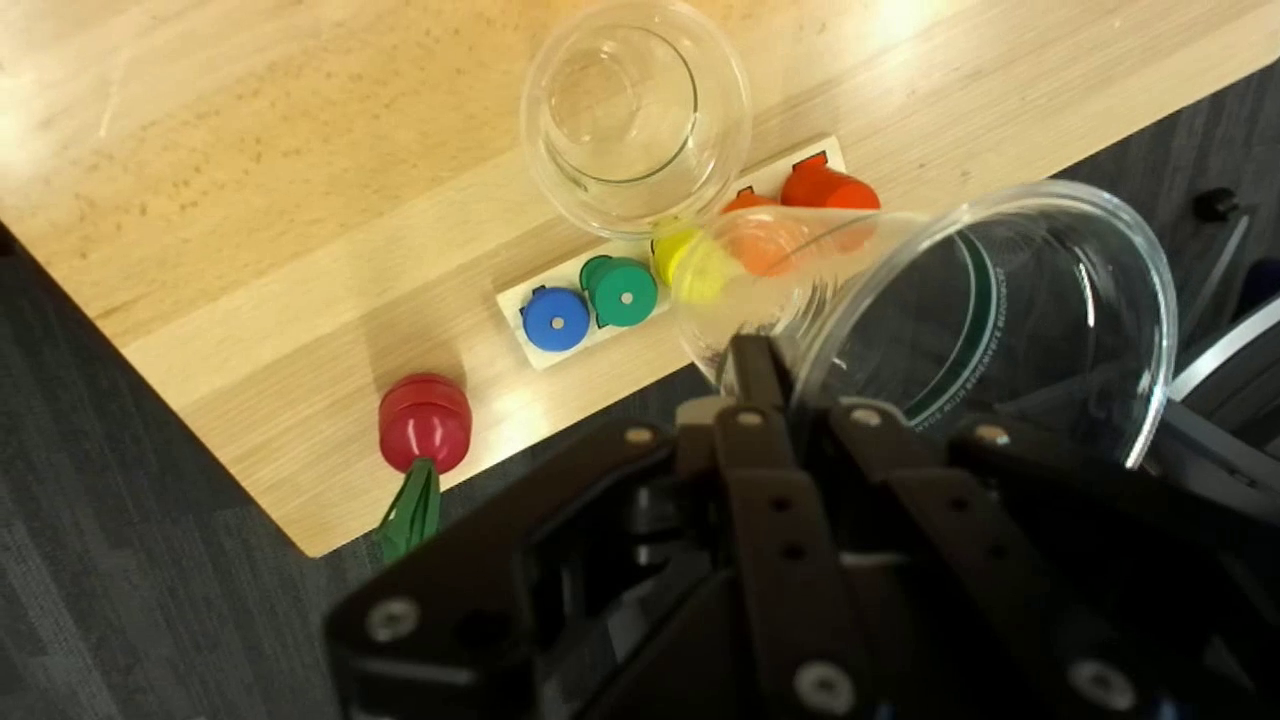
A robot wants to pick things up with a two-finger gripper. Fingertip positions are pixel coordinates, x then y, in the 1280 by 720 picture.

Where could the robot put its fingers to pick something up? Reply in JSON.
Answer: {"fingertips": [[366, 513], [449, 503]]}

